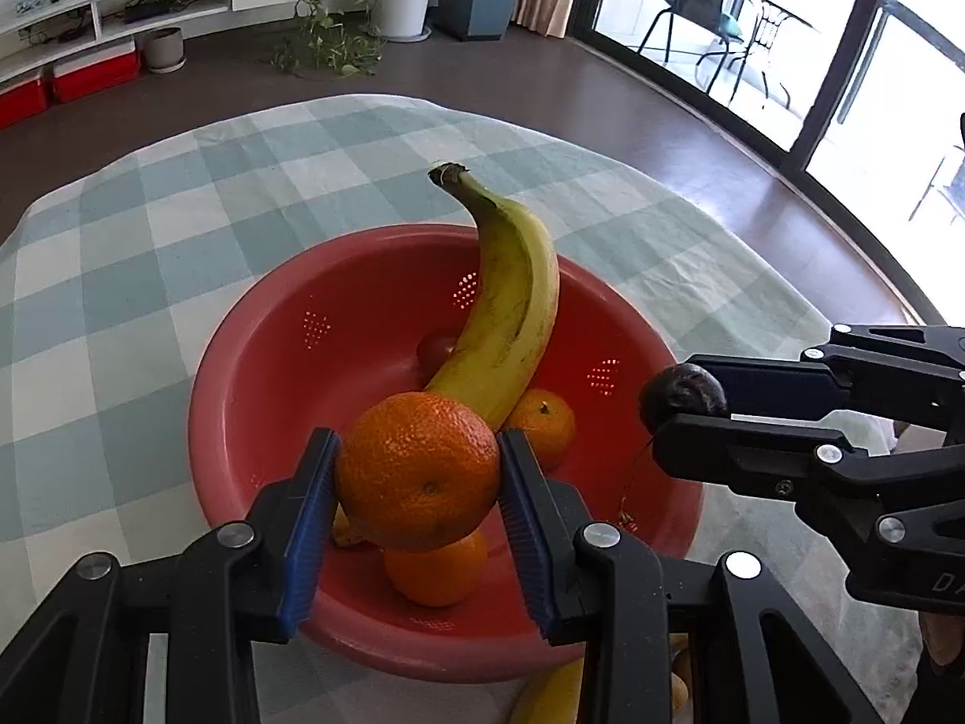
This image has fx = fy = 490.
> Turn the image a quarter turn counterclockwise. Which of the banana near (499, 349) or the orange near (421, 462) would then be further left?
the banana
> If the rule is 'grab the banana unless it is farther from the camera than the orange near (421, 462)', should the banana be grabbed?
no
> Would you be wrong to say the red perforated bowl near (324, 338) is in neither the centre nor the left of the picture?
yes
